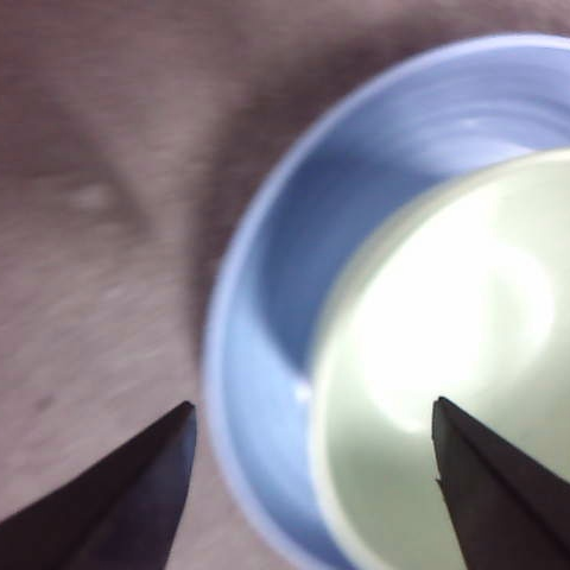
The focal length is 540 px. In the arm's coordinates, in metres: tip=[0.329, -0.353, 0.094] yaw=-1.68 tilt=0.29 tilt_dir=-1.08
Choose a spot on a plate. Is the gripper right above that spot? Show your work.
Plate: at (285, 297)
Going straight down, the gripper lands at: (312, 401)
Gap right in the picture ≈ 0.003 m
Gap up in the picture ≈ 0.015 m
Picture right, in the arm's axes = (cos(yaw), sin(yaw)) = (cos(-1.68), sin(-1.68)) = (-0.109, -0.994)
Picture up, in the arm's axes = (-sin(yaw), cos(yaw)) = (0.994, -0.109)
Move = gap right × picture right + gap up × picture up = 0.003 × (-0.109, -0.994) + 0.015 × (0.994, -0.109) = (0.015, -0.005) m
Target = tip + move = (0.329, -0.353) + (0.015, -0.005) = (0.344, -0.358) m
Length of the move = √(0.015² + (-0.005)²) = 0.016 m
Lined up (within 0.02 m)? 0.016 < 0.02, so yes
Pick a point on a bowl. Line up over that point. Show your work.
Bowl: at (510, 358)
Going straight down, the gripper lands at: (312, 401)
Gap right in the picture ≈ 0.092 m
Gap up in the picture ≈ -0.016 m (as if seen from straight overhead; perspective puts the point's pixel above the landing spot)
Picture right, in the arm's axes = (cos(yaw), sin(yaw)) = (cos(-1.68), sin(-1.68)) = (-0.109, -0.994)
Picture up, in the arm's axes = (-sin(yaw), cos(yaw)) = (0.994, -0.109)
Move = gap right × picture right + gap up × picture up = 0.092 × (-0.109, -0.994) + (-0.016) × (0.994, -0.109) = (-0.026, -0.090) m
Target = tip + move = (0.329, -0.353) + (-0.026, -0.090) = (0.303, -0.443) m
Length of the move = √((-0.026)² + (-0.090)²) = 0.094 m
Lined up before the move (within 0.02 m)? 0.094 ≥ 0.02, so no
